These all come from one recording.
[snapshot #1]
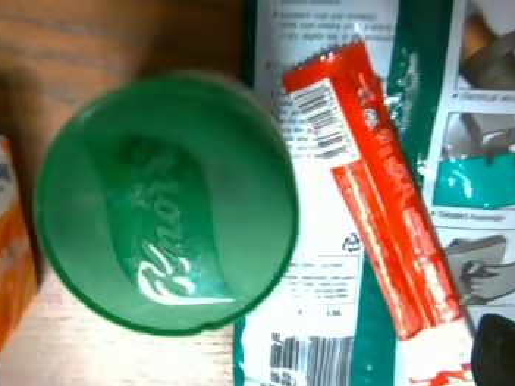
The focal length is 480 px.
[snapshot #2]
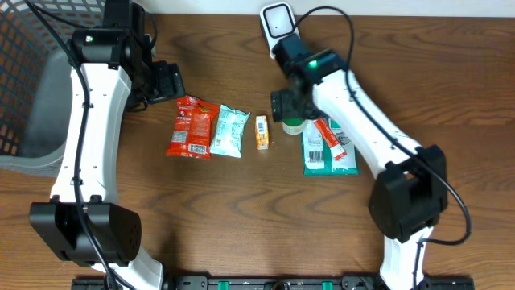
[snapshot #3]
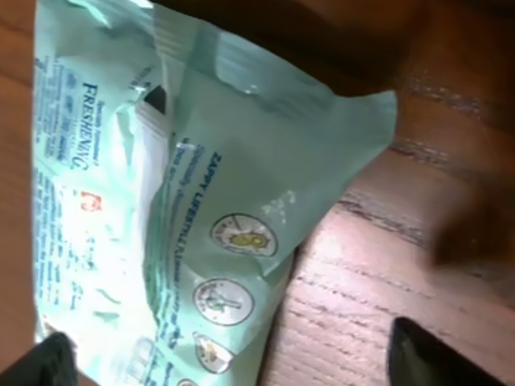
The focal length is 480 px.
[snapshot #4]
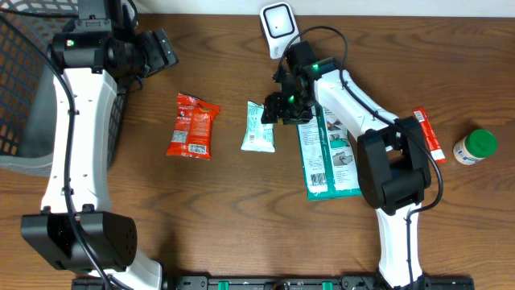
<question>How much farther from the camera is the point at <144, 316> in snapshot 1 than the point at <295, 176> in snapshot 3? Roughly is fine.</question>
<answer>4 cm</answer>
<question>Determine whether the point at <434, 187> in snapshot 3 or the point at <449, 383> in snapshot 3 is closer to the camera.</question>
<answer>The point at <449, 383> in snapshot 3</answer>
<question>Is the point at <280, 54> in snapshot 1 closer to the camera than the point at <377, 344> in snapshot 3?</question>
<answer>No</answer>
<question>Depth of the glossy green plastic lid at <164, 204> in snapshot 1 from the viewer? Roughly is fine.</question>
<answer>11 cm</answer>
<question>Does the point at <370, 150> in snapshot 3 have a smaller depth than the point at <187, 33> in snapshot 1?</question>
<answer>Yes</answer>
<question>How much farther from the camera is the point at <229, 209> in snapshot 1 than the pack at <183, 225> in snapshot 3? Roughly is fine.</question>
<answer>2 cm</answer>
